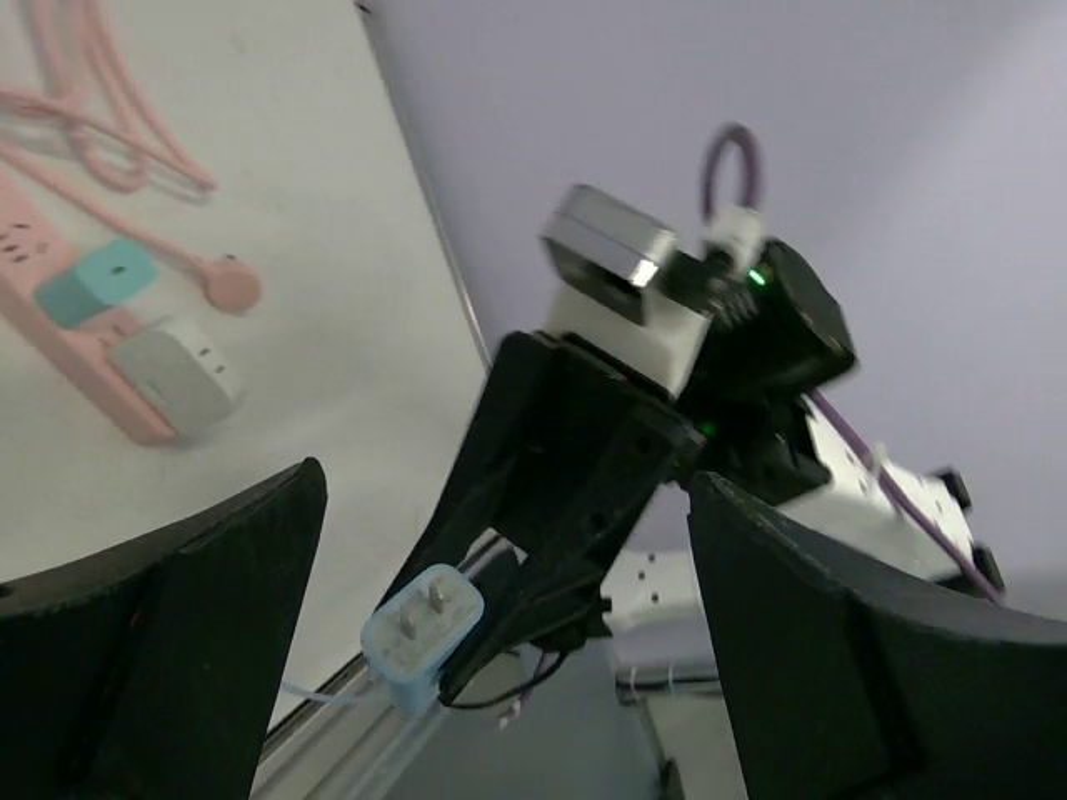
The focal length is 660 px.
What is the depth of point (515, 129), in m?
0.834
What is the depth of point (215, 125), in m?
0.531
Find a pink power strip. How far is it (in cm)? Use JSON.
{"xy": [35, 250], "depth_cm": 35.0}
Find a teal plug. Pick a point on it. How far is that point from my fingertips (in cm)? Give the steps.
Where the fingertips would meet: at (505, 481), depth: about 14.9 cm
Teal plug: at (117, 270), depth: about 34.4 cm
Forward = object depth - fingertip depth = 34.4 - 14.9 = 19.5 cm
Right of the fingertips: about -21.4 cm
Down from the fingertips: about -8.9 cm
Distance = sqrt(forward^2 + right^2 + down^2) = sqrt(19.5^2 + (-21.4)^2 + (-8.9)^2) = 30.3 cm
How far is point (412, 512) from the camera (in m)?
0.623
